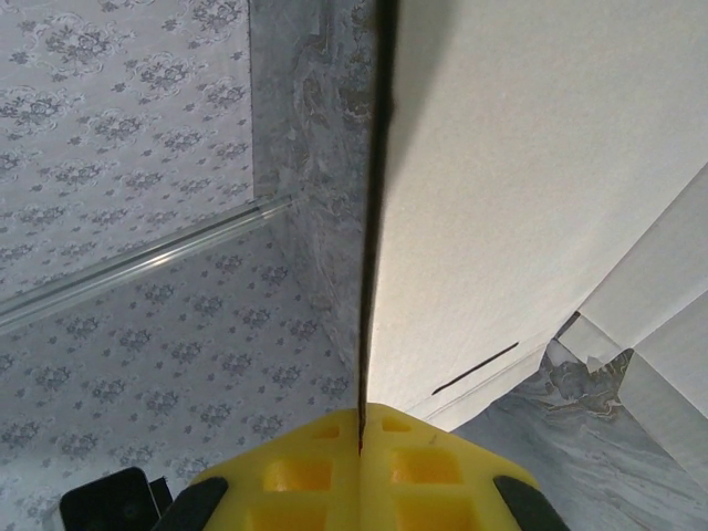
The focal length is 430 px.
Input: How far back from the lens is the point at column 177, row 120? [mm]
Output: around 528 mm
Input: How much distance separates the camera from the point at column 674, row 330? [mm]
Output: around 179 mm
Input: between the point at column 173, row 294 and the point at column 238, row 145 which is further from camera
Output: the point at column 173, row 294
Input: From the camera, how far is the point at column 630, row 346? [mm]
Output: around 202 mm
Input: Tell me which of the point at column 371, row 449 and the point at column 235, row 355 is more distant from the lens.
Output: the point at column 235, row 355
